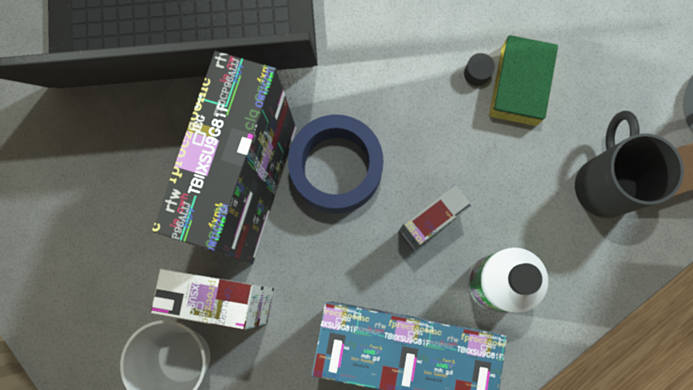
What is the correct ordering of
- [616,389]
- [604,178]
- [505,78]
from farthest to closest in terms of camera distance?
[616,389]
[505,78]
[604,178]

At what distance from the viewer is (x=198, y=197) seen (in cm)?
57.4

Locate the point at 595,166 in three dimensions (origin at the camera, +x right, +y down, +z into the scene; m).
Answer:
(0.270, -0.031, 0.727)

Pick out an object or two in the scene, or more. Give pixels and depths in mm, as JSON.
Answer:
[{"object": "mug", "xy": [634, 170], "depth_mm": 777}, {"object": "box", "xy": [211, 300], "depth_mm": 609}]

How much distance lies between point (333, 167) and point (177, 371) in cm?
29.5

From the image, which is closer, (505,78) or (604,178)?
(604,178)

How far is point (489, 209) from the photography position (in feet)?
2.580

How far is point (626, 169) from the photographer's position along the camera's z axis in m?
0.788

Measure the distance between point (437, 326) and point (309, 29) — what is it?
16.22 inches

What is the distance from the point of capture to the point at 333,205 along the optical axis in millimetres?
741

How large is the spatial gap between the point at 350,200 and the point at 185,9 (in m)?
0.316

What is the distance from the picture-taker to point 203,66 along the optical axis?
0.725m

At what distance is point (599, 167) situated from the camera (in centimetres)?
71.0

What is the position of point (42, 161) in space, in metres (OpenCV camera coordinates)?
(-0.364, -0.040, 0.802)

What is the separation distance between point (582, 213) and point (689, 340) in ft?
3.588

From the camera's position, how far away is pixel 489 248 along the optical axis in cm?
77.9

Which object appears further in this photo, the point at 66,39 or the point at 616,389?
the point at 616,389

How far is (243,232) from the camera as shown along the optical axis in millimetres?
665
